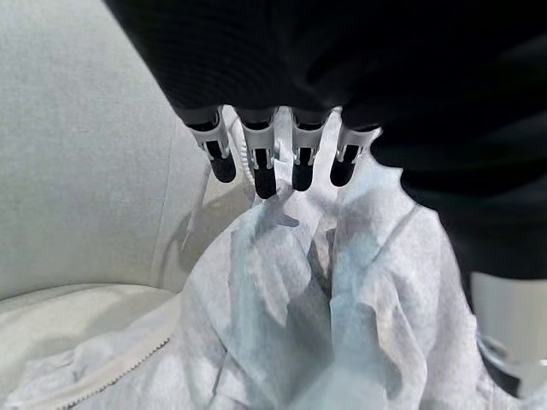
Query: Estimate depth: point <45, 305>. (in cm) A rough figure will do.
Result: It's 26 centimeters away.
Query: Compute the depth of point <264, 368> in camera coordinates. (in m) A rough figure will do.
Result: I'd say 0.12 meters.
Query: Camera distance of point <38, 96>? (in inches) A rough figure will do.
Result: The camera is 9 inches from point <38, 96>.
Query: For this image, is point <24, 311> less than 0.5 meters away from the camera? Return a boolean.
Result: True
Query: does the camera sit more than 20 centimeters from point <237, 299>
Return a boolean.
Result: False
